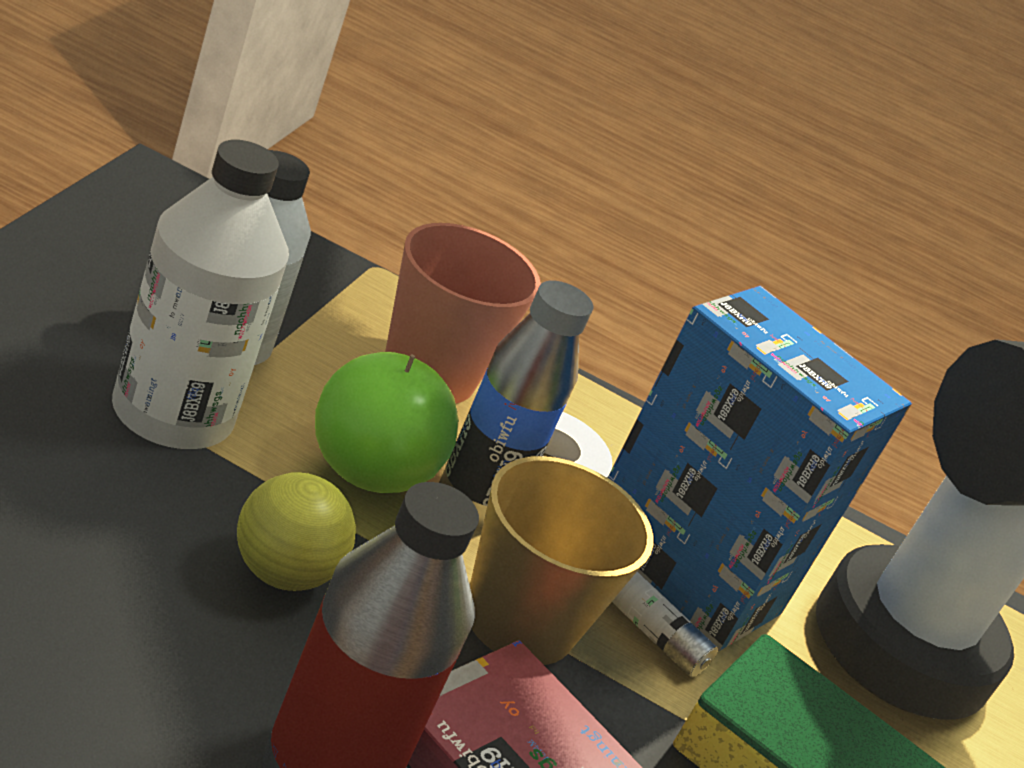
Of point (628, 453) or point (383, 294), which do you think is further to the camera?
point (383, 294)

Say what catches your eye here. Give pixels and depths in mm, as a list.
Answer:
- battery [666, 626]: 829 mm
- ball [295, 531]: 744 mm

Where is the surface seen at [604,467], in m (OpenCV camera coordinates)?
(0.053, 0.048, 0.921)

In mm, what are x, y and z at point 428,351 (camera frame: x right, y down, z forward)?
(-48, -19, 921)

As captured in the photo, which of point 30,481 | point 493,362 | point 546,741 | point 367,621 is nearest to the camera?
point 367,621

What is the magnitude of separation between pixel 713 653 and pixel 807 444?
0.124 meters

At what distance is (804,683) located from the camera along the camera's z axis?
799 millimetres

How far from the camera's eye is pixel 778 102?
3.377 meters

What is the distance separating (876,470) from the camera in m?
2.324

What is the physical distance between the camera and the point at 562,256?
2.508 m

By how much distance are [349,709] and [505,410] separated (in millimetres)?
231

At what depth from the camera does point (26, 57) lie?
2.419 meters

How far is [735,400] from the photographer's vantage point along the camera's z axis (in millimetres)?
812

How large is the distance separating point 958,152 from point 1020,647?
2733mm

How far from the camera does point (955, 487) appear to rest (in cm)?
83.7

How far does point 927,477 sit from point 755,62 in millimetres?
1443

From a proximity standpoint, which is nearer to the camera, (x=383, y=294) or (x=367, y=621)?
(x=367, y=621)

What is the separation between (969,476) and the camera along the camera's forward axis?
81.1 centimetres
